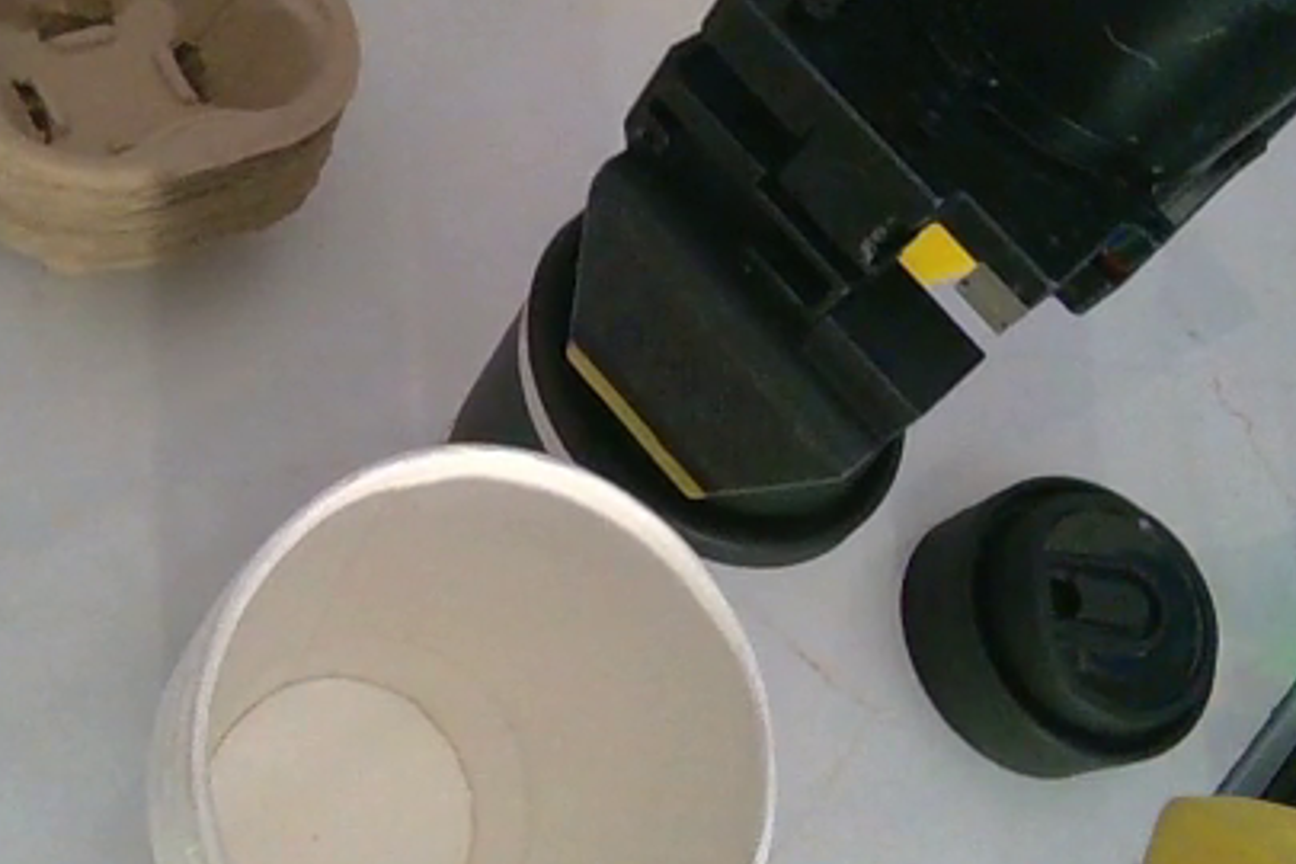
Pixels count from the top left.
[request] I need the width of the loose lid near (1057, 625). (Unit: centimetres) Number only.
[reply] 9.2
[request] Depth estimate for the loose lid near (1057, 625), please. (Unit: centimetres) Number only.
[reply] 36.2
